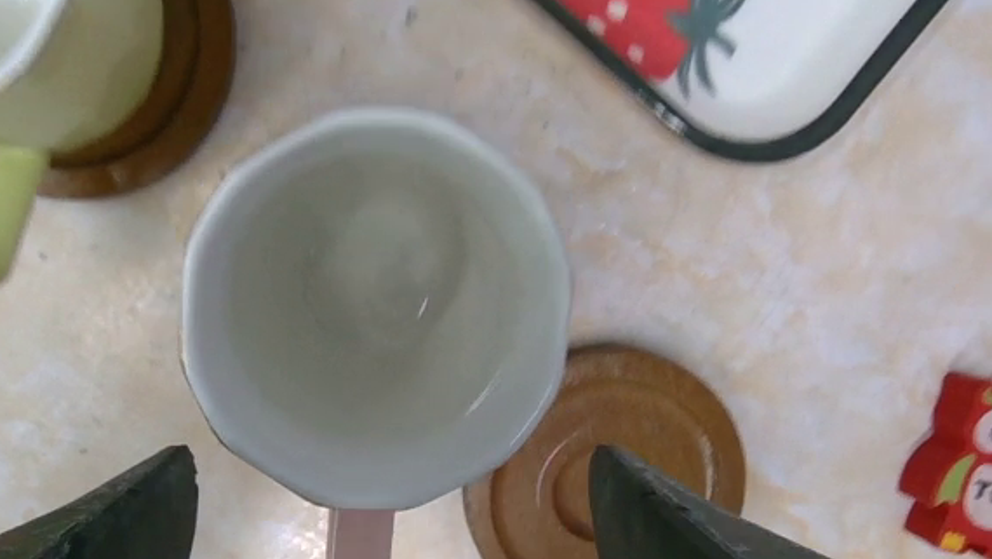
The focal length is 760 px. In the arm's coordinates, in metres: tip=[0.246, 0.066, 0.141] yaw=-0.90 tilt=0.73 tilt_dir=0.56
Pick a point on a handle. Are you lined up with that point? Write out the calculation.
Handle: at (359, 535)
Spot straight below the gripper: (385, 437)
Gap right in the image ≈ -0.006 m
Gap up in the image ≈ -0.025 m
Image right, in the arm's axes = (cos(yaw), sin(yaw)) = (cos(-0.90), sin(-0.90)) = (0.622, -0.783)
Image up, in the arm's axes = (-sin(yaw), cos(yaw)) = (0.783, 0.622)
Move = gap right × image right + gap up × image up = -0.006 × (0.622, -0.783) + (-0.025) × (0.783, 0.622) = (-0.023, -0.011) m
Goal = tip + move = (0.246, 0.066) + (-0.023, -0.011) = (0.223, 0.055) m
Distance to move = √((-0.023)² + (-0.011)²) = 0.025 m
Lined up (within 0.02 m)? 0.025 ≥ 0.02, so no
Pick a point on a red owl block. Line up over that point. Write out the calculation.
Red owl block: at (978, 476)
Spot straight below the gripper: (385, 437)
Gap right in the image ≈ 0.239 m
Gap up in the image ≈ -0.044 m
Image right, in the arm's axes = (cos(yaw), sin(yaw)) = (cos(-0.90), sin(-0.90)) = (0.622, -0.783)
Image up, in the arm's axes = (-sin(yaw), cos(yaw)) = (0.783, 0.622)
Move = gap right × image right + gap up × image up = 0.239 × (0.622, -0.783) + (-0.044) × (0.783, 0.622) = (0.114, -0.215) m
Goal = tip + move = (0.246, 0.066) + (0.114, -0.215) = (0.360, -0.149) m
Distance to move = √(0.114² + (-0.215)²) = 0.243 m
Lined up before the move (within 0.02 m)? 0.243 ≥ 0.02, so no
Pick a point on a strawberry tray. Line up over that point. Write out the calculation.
Strawberry tray: at (752, 30)
Spot straight below the gripper: (385, 437)
Gap right in the image ≈ 0.141 m
Gap up in the image ≈ 0.121 m
Image right, in the arm's axes = (cos(yaw), sin(yaw)) = (cos(-0.90), sin(-0.90)) = (0.622, -0.783)
Image up, in the arm's axes = (-sin(yaw), cos(yaw)) = (0.783, 0.622)
Move = gap right × image right + gap up × image up = 0.141 × (0.622, -0.783) + 0.121 × (0.783, 0.622) = (0.182, -0.035) m
Goal = tip + move = (0.246, 0.066) + (0.182, -0.035) = (0.428, 0.031) m
Distance to move = √(0.182² + (-0.035)²) = 0.185 m
Lined up before the move (within 0.02 m)? 0.185 ≥ 0.02, so no
